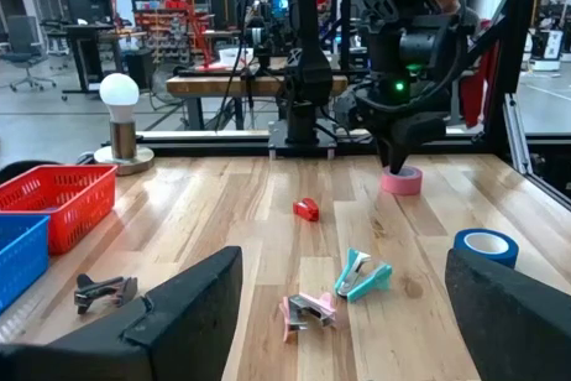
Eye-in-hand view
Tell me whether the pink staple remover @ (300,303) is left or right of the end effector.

Hmm, left.

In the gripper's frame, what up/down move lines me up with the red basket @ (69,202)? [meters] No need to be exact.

Move 0.09m down.

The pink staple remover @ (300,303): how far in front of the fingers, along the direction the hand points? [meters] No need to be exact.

Estimated 0.20m.

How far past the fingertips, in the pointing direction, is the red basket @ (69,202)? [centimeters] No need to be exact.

About 32cm.

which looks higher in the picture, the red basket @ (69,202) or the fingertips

The red basket @ (69,202) is higher in the picture.

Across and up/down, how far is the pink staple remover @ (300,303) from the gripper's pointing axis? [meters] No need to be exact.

Shift 0.02m left and 0.14m down.

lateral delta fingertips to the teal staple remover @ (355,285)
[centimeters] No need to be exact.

Roughly 3cm right.

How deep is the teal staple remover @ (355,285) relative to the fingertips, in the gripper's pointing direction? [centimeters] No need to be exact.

Roughly 24cm.

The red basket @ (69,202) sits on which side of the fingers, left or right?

Left, judging by the image.

